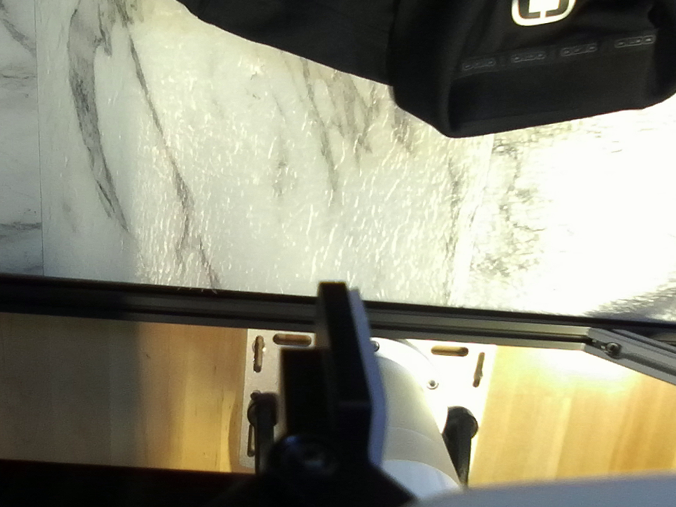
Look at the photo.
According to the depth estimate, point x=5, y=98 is 0.493 m from the camera.
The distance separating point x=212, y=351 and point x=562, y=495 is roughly 0.503 m.
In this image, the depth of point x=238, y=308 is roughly 0.542 m.
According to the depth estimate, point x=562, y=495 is 0.077 m from the camera.
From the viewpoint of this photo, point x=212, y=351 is 0.563 m away.
